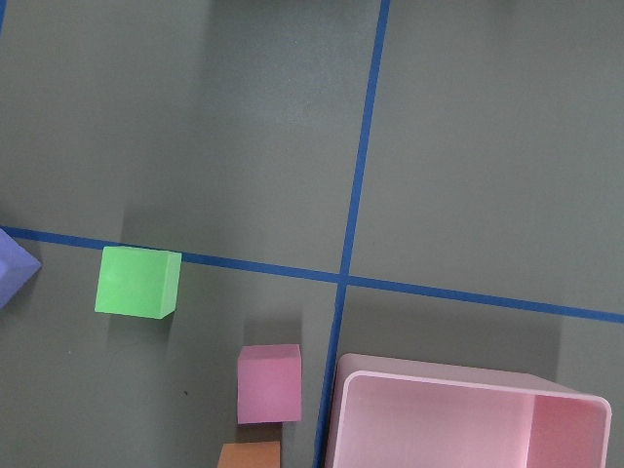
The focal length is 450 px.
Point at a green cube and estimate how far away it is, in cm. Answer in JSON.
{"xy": [137, 285], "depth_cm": 41.4}
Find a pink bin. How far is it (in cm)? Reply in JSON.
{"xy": [402, 413], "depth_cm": 48.9}
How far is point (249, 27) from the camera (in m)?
0.486
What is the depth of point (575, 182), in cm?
50.8
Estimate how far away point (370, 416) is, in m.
0.486
